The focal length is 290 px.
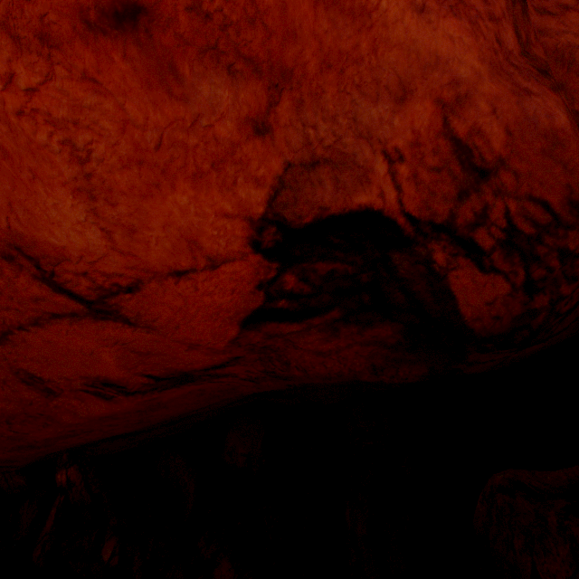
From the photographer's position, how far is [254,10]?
1.67 metres

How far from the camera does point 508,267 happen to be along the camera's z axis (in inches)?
125

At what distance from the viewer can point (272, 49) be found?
1811 millimetres

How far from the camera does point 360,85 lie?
2123 millimetres

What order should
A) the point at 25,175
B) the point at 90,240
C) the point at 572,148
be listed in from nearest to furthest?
the point at 25,175 → the point at 90,240 → the point at 572,148

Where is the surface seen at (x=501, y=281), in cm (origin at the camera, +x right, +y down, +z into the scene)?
(238, -9, 325)

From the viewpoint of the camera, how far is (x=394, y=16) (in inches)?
77.2

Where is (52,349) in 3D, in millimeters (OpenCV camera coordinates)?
(-2294, 581, 2797)

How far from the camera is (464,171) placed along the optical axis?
269 centimetres

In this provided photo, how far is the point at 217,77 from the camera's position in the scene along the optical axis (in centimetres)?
179

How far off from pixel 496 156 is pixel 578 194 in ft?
3.31

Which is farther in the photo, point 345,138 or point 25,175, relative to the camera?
point 345,138

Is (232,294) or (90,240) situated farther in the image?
(232,294)

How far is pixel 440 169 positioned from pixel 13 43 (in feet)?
9.92

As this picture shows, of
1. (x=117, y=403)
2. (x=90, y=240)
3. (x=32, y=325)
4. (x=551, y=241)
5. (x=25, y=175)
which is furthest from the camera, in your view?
(x=117, y=403)

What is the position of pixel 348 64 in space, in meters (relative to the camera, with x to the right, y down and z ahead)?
(0.41, -1.57, 2.03)

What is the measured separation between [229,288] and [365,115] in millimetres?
1837

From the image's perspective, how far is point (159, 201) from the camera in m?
2.11

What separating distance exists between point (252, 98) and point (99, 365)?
295 centimetres

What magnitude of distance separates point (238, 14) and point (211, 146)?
72cm

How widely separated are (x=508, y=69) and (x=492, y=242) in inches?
61.4

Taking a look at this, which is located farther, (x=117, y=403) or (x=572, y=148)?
(x=117, y=403)

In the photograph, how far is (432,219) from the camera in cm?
287
